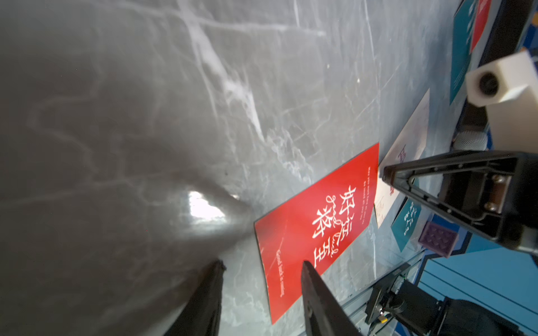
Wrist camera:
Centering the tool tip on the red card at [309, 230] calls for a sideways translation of 3.3 cm to the right.
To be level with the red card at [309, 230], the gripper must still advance 4.0 cm.
